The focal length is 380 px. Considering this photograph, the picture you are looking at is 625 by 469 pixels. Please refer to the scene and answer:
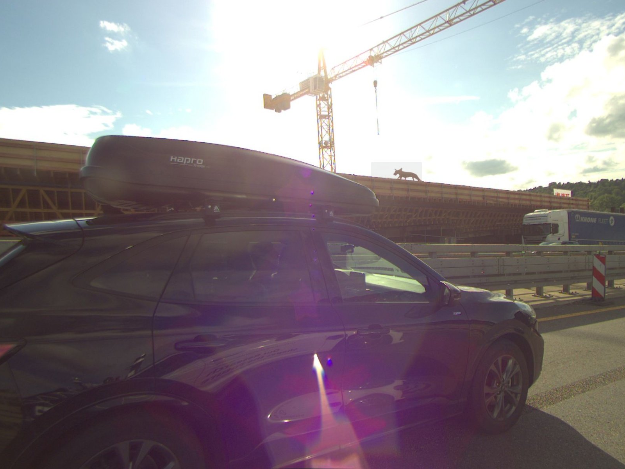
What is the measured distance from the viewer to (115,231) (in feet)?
6.11

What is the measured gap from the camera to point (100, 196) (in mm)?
2059

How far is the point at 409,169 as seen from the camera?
2980 centimetres

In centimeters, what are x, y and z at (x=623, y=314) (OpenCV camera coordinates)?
(625, 154, 770)

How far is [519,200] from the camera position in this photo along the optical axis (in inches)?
1457

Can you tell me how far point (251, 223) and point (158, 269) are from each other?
773 millimetres

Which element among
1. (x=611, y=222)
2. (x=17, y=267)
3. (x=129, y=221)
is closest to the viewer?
(x=17, y=267)

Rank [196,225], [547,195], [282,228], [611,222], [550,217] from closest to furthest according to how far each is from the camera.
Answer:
[196,225] < [282,228] < [550,217] < [611,222] < [547,195]

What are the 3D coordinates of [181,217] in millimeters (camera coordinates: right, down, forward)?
(-698, -87, 2056)

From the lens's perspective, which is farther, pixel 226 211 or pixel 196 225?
pixel 226 211

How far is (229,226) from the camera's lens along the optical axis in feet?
6.93

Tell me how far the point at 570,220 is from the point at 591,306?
26.1 m

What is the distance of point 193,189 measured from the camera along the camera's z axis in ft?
7.63

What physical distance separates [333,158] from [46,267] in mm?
58957

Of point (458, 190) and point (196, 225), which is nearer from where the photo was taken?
point (196, 225)

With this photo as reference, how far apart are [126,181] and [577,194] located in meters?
51.2

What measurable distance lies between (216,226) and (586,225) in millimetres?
38052

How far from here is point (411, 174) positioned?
98.0 feet

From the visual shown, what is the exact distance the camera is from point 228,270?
119 inches

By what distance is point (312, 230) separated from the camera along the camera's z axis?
2397 millimetres

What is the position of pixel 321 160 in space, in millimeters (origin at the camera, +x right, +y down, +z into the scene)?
(1400, -10874, 58898)

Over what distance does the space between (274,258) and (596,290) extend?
34.4ft
